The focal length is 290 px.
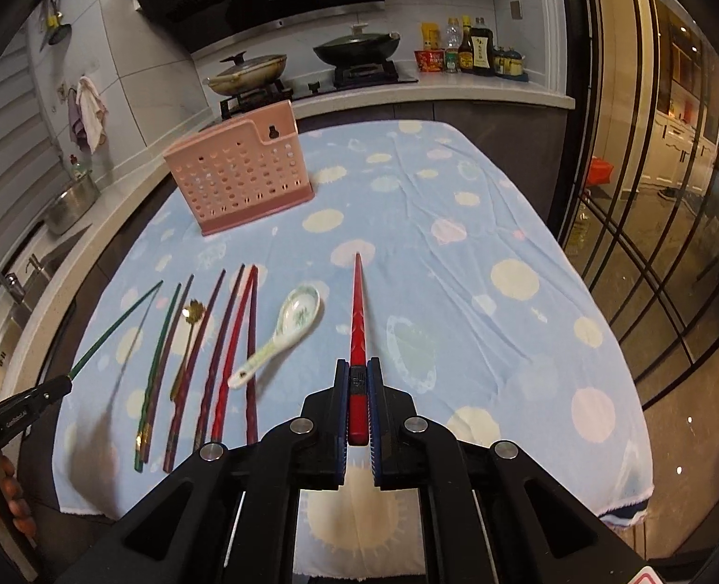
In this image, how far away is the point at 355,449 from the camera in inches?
7.11

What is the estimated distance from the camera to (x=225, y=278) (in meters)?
0.323

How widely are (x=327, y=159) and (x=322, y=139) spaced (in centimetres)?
9.2

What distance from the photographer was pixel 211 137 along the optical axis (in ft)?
0.971

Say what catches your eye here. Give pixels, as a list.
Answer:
- red chopstick [358,311]

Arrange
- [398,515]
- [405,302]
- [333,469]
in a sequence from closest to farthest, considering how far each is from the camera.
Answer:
[333,469] → [398,515] → [405,302]

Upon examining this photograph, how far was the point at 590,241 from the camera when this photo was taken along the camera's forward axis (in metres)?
0.917

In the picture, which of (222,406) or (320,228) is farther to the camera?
(320,228)

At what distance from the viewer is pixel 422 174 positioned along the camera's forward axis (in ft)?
1.355

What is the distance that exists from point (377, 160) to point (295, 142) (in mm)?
174

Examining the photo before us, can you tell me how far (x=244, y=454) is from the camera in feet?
0.210

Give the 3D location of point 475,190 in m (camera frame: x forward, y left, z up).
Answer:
(0.369, -0.163, 0.142)

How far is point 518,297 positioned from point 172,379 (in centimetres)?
34.5

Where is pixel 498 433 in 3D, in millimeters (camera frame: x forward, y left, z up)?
(171, -98, -99)

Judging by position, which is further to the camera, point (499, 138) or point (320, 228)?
point (499, 138)

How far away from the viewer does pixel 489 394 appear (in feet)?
0.627

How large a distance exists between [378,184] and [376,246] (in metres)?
0.142

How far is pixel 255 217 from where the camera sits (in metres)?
0.397
